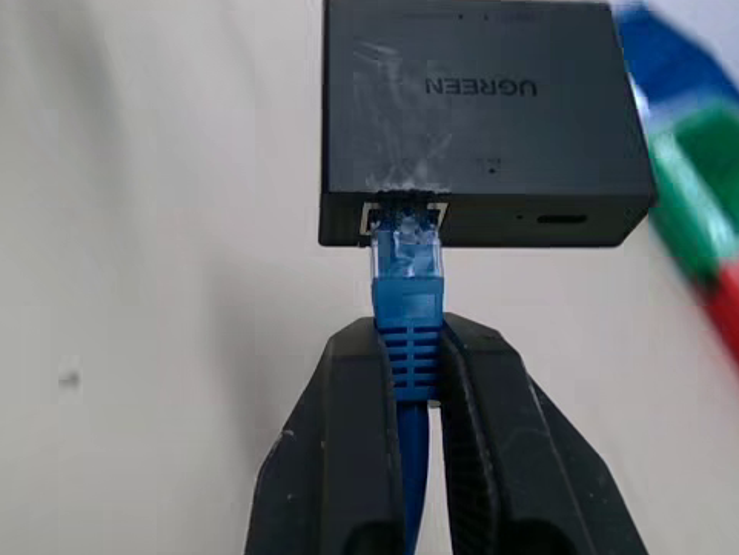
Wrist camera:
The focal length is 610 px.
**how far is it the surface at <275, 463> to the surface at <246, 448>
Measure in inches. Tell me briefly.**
~4.3 inches

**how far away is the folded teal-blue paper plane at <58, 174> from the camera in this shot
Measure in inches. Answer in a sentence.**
I don't see the folded teal-blue paper plane anywhere in the frame.

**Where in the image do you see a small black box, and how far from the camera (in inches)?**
<477, 114>, 3.9 inches

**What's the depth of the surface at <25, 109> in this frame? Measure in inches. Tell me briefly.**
7.5 inches from the camera.

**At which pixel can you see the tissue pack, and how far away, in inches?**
This photo doesn't show any tissue pack.

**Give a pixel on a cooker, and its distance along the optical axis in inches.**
I don't see a cooker.

